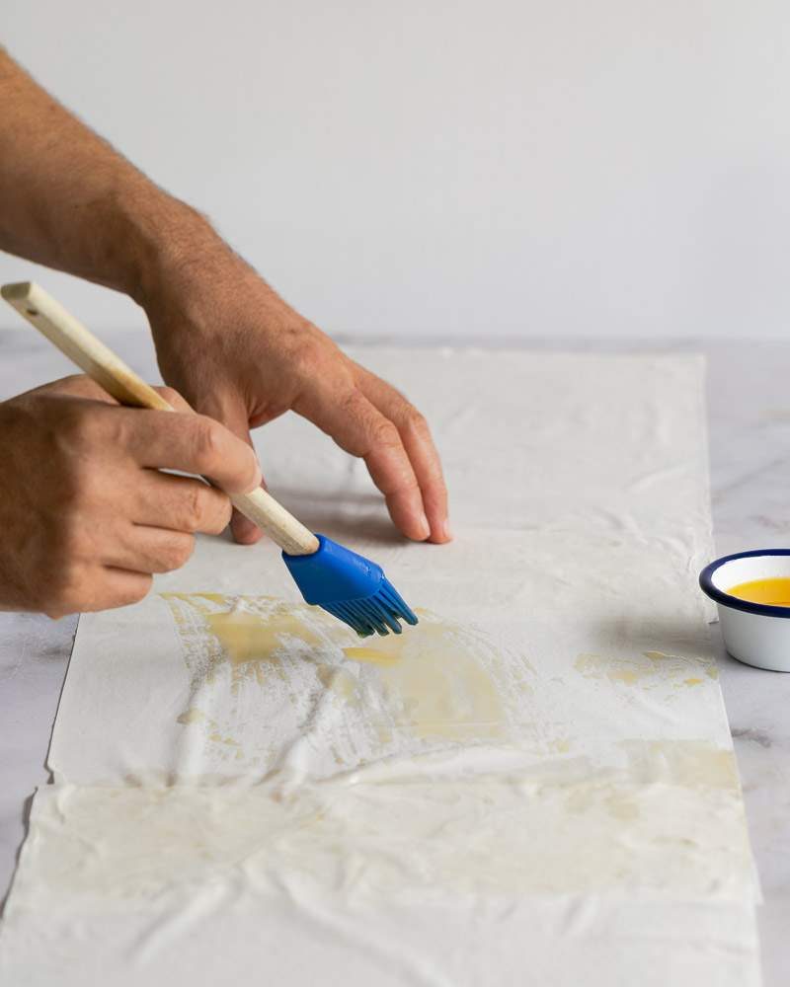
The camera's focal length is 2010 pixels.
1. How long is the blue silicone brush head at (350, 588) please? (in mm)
close to 68 millimetres
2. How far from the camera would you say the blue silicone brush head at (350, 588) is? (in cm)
I'd estimate 91 centimetres.
